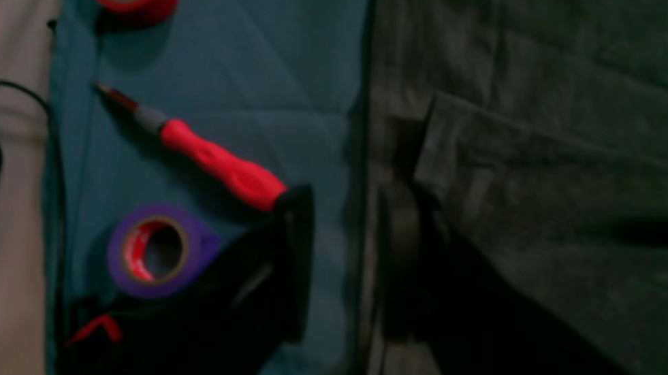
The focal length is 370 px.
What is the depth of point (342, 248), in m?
0.198
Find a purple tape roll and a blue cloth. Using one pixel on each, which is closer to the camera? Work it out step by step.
Purple tape roll: at (156, 216), depth ≈ 19.5 cm
Blue cloth: at (250, 67), depth ≈ 21.7 cm
Compare the depths: 19.5 < 21.7
Answer: purple tape roll
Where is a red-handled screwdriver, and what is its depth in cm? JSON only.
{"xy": [250, 181], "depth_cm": 19.3}
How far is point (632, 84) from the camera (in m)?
0.189
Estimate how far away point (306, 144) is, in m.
0.207
